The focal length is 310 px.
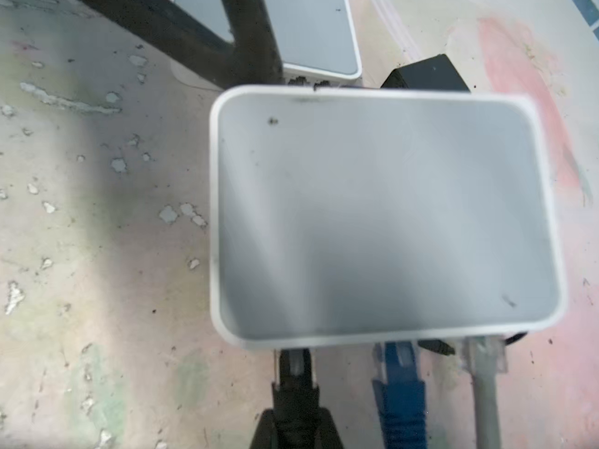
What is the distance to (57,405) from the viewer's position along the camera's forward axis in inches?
4.12

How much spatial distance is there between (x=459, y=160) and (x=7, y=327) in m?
0.164

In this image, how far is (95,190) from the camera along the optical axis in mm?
135

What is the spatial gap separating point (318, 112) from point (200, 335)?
9.5 centimetres

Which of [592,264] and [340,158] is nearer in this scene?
[340,158]

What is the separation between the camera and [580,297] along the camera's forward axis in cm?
22.0

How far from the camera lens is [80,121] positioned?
14.3 centimetres

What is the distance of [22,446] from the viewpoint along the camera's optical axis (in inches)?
3.84

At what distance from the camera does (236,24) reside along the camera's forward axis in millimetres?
83

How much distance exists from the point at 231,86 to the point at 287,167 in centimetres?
2.9

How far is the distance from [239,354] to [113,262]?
2.53 inches

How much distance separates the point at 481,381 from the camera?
9.2cm

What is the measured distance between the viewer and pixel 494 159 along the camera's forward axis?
9.9 centimetres

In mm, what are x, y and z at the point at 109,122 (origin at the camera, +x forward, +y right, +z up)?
(148, -90, 44)

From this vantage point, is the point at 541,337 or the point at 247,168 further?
the point at 541,337

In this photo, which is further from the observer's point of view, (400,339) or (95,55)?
(95,55)

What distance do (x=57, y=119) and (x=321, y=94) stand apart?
0.124 metres

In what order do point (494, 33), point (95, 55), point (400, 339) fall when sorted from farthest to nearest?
1. point (494, 33)
2. point (95, 55)
3. point (400, 339)

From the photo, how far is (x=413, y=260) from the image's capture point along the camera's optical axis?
0.088 metres

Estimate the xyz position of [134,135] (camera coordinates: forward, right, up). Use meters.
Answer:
(0.150, -0.079, 0.039)

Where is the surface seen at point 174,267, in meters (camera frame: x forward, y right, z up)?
(0.135, -0.055, -0.018)

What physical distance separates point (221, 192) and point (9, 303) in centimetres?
9.7

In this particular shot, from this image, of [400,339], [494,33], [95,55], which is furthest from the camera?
[494,33]
